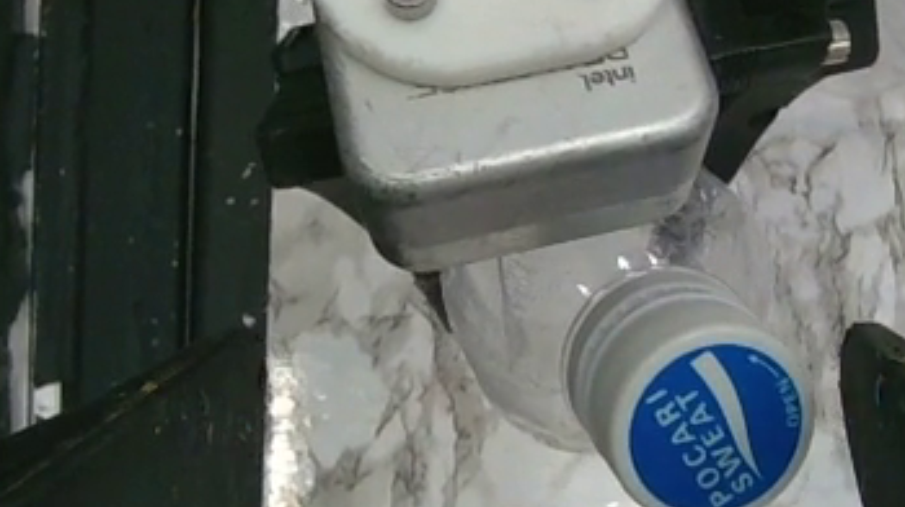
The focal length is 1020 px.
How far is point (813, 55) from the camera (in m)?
0.119
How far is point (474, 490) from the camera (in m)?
0.441
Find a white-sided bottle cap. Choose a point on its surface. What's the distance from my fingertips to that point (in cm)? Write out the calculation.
Where the fingertips would meet: at (547, 352), depth: about 14.9 cm
White-sided bottle cap: at (689, 394), depth: about 13.3 cm
Ahead = object depth - fingertip depth = 13.3 - 14.9 = -1.6 cm
Right of the fingertips: about 1.9 cm
Down from the fingertips: about 0.3 cm
Total distance = sqrt(ahead^2 + right^2 + down^2) = sqrt((-1.6)^2 + 1.9^2 + 0.3^2) = 2.5 cm
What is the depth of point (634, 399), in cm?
13.2
